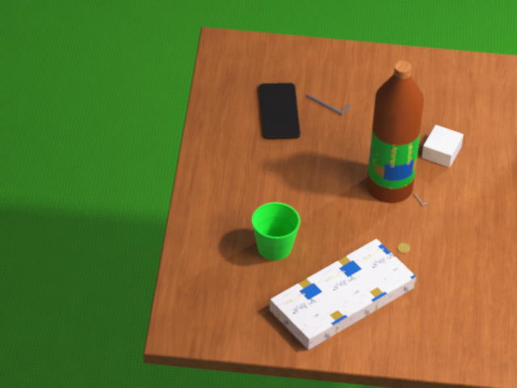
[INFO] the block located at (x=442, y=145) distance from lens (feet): 13.0
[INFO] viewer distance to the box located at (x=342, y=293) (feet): 12.2
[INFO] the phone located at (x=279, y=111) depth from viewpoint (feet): 13.3
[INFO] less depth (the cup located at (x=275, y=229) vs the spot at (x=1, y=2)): cup located at (x=275, y=229)
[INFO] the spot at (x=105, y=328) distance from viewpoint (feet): 16.0
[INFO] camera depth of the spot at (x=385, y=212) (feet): 12.8
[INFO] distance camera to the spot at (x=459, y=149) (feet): 13.1
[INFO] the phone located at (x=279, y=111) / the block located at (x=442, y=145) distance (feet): 1.1
